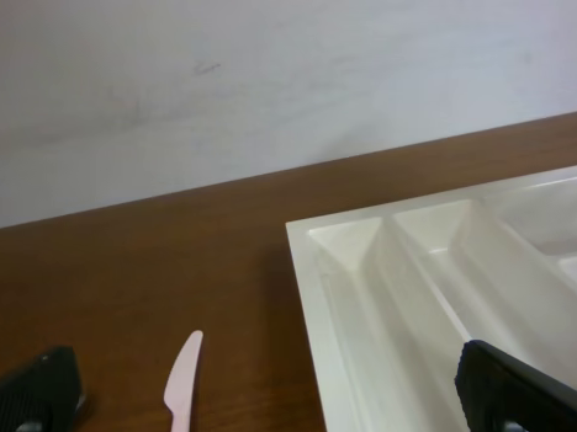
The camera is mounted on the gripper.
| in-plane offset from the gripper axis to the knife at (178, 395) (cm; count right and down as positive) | [-7, 18] |
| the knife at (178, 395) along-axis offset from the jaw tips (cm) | 14 |
